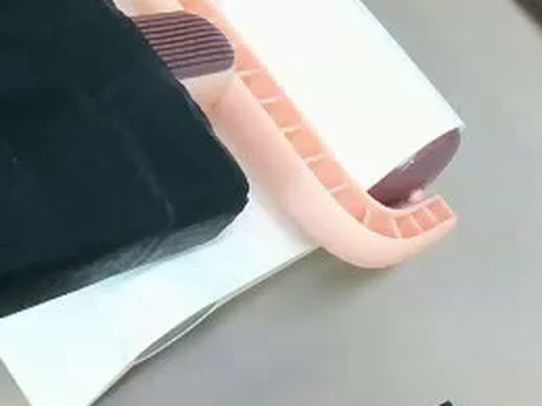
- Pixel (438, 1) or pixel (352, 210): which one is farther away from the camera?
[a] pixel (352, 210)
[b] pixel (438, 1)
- b
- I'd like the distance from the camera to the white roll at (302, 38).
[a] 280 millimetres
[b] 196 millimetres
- b
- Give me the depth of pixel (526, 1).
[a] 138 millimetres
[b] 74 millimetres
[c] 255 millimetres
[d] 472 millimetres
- c
